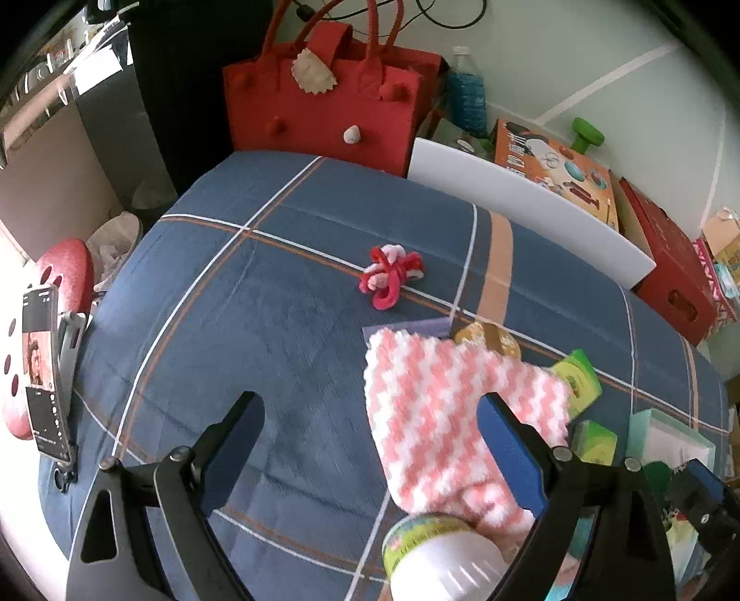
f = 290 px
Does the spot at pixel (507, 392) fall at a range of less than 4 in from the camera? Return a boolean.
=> false
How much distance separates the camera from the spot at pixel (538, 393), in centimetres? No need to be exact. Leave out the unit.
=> 17
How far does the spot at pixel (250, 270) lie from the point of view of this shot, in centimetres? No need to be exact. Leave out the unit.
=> 22
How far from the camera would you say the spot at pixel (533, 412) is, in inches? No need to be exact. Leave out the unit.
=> 6
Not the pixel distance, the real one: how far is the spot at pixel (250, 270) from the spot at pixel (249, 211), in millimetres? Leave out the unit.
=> 80
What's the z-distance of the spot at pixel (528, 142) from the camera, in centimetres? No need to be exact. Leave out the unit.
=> 34
